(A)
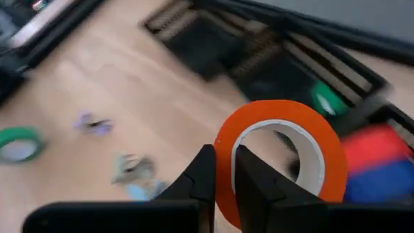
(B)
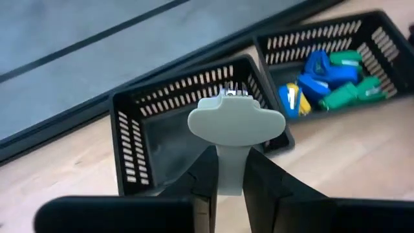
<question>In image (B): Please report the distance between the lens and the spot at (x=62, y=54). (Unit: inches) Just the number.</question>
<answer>47.2</answer>
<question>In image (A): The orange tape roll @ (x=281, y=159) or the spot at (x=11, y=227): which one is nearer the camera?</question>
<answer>orange tape roll @ (x=281, y=159)</answer>
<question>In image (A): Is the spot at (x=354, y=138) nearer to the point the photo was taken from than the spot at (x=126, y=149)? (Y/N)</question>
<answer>Y</answer>
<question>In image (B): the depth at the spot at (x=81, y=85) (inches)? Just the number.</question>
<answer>43.1</answer>
